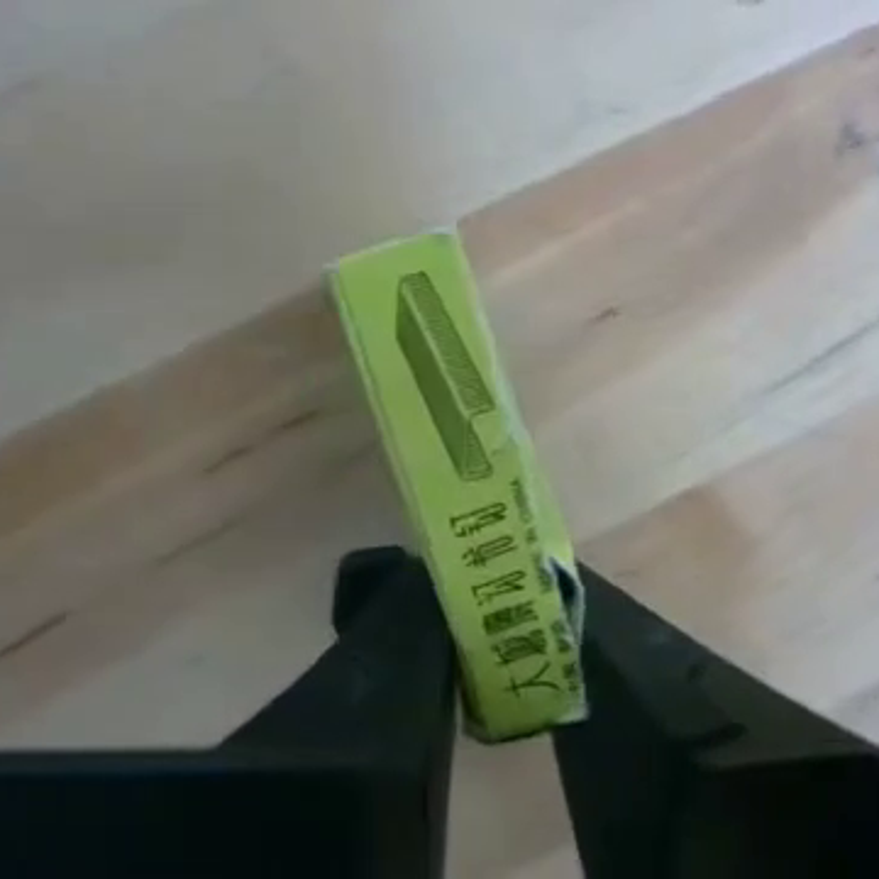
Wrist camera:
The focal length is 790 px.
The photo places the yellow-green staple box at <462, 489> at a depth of 0.08m.
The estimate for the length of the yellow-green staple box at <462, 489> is 0.05m.
